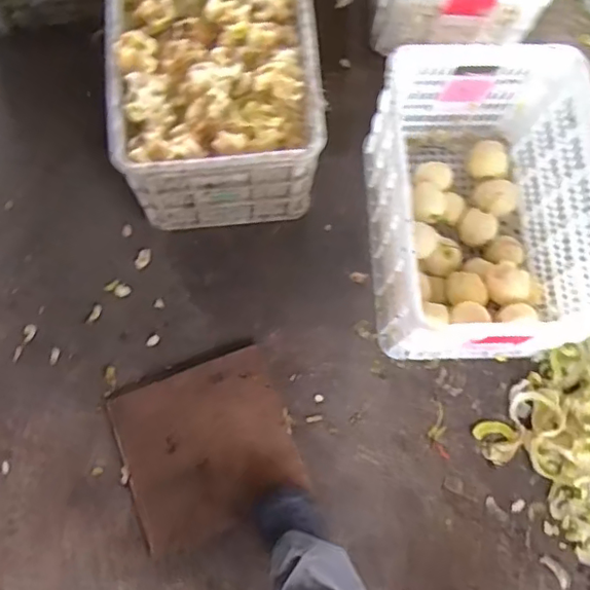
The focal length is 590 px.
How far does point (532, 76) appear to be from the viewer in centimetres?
112.7

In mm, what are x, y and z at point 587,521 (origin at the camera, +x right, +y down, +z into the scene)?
(543, 421, 1131)

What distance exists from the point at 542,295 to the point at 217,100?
71.7 centimetres

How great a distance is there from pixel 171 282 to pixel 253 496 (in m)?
0.45

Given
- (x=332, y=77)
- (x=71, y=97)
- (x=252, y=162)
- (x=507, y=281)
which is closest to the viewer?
(x=252, y=162)

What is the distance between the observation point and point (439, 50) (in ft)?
3.48

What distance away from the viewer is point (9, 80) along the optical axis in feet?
4.35

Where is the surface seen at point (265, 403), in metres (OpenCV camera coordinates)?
(-0.056, 0.207, 1.142)

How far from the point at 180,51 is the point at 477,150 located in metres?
0.63

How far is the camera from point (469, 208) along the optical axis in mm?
1205

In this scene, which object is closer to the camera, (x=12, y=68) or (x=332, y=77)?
(x=12, y=68)

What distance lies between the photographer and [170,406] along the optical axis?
1141 mm

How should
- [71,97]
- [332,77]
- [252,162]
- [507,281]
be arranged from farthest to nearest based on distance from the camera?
[332,77] → [71,97] → [507,281] → [252,162]

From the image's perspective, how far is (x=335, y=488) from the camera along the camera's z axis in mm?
1138

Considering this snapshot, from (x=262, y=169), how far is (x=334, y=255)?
29.2 centimetres

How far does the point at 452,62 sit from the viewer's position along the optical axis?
108.2cm

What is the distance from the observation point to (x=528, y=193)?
4.028 feet

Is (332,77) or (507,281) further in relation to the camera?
(332,77)

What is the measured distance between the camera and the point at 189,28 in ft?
3.44

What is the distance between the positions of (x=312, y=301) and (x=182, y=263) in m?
0.28

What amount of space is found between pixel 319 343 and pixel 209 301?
240mm

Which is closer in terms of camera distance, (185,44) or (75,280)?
(185,44)

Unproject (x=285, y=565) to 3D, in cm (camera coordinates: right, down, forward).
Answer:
(-1.6, 44.2, 98.4)
